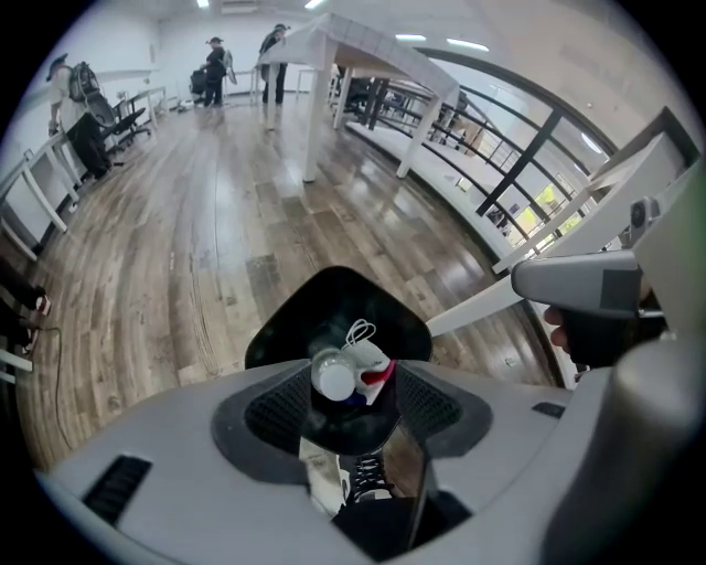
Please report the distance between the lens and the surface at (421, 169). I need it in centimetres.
111.1 centimetres
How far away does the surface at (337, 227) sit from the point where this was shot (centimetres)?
67.1 centimetres
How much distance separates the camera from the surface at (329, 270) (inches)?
10.2 inches
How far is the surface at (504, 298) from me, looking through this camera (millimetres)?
312 millimetres
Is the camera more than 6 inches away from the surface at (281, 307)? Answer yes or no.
Yes
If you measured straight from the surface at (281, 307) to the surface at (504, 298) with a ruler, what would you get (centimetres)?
45.5 centimetres
